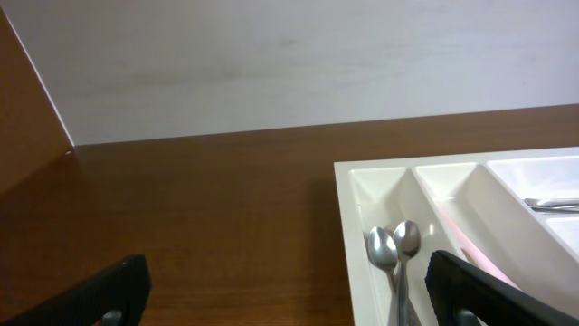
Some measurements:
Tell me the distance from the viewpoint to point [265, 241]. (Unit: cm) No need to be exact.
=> I'd say 34 cm.
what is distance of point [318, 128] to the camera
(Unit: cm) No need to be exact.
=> 60 cm or so.
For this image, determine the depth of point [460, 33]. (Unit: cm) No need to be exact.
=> Somewhere near 52 cm.
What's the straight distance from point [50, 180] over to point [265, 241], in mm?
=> Around 460 mm.
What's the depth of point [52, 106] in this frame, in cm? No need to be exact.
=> Maybe 62 cm.
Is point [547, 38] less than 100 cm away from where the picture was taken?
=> yes
